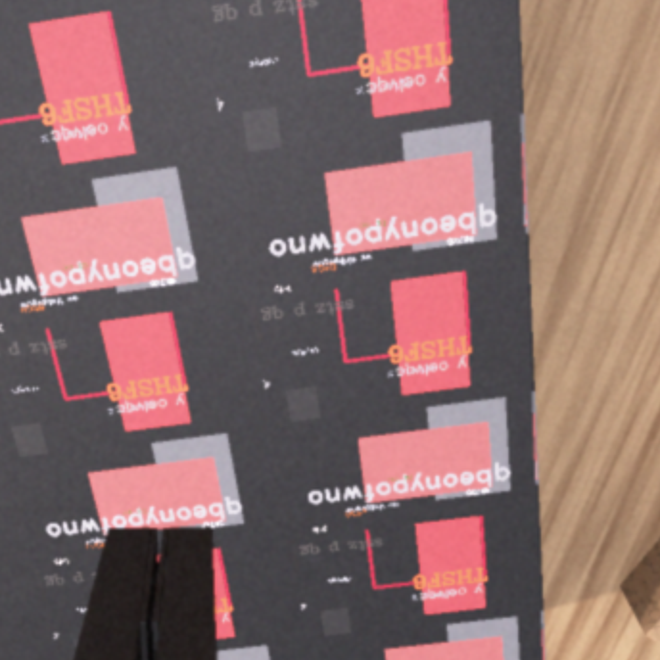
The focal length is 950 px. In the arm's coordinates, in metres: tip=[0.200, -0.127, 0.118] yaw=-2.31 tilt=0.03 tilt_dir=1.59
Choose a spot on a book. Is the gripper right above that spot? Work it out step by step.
Book: pixel (183, 250)
Going straight down, the gripper lands at: (201, 291)
Gap right in the picture ≈ -0.004 m
Gap up in the picture ≈ 0.010 m
Picture right, in the arm's axes = (cos(yaw), sin(yaw)) = (cos(-2.31), sin(-2.31)) = (-0.674, -0.739)
Picture up, in the arm's axes = (-sin(yaw), cos(yaw)) = (0.739, -0.674)
Move = gap right × picture right + gap up × picture up = -0.004 × (-0.674, -0.739) + 0.010 × (0.739, -0.674) = (0.010, -0.004) m
Target = tip + move = (0.200, -0.127) + (0.010, -0.004) = (0.210, -0.131) m
Distance to move = √(0.010² + (-0.004)²) = 0.011 m
Lined up (within 0.02 m)? 0.011 < 0.02, so yes
